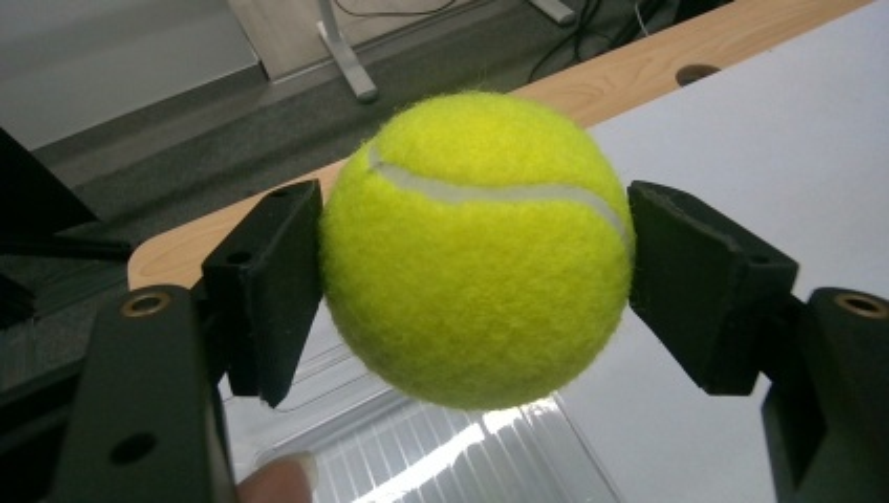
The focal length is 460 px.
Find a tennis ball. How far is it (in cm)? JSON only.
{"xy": [476, 250], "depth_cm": 6.5}
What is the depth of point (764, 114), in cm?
38.1
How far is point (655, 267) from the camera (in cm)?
8.9
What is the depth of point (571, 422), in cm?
25.3
